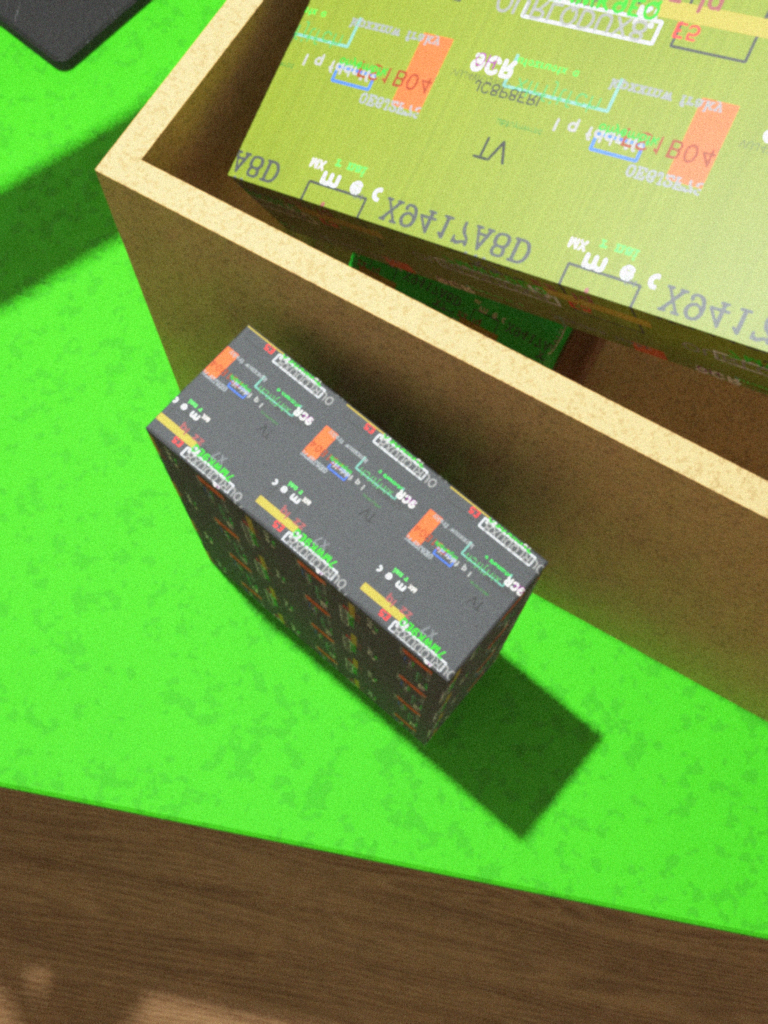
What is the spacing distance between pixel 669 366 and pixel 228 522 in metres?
0.308

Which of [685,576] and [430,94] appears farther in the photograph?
[685,576]

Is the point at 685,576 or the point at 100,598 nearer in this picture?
the point at 685,576

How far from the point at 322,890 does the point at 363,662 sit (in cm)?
79.4

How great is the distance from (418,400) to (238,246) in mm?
97

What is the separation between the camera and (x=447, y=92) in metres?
0.436

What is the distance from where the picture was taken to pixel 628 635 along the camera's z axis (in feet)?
1.937

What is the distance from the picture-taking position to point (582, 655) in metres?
0.603

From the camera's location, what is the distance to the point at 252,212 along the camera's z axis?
0.568 m

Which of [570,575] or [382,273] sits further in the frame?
[382,273]

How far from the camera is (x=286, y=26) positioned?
499 millimetres

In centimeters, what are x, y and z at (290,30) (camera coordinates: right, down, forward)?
(-4.2, -21.7, 50.5)

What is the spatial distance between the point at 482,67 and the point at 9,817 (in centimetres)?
106.5

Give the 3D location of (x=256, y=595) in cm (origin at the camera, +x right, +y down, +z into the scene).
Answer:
(-6.8, 4.4, 59.3)

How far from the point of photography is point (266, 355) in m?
0.449

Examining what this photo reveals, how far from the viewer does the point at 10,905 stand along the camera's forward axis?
121.8 centimetres

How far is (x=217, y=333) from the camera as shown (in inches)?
20.65

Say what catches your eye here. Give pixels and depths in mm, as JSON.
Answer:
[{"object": "box", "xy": [343, 532], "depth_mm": 426}]
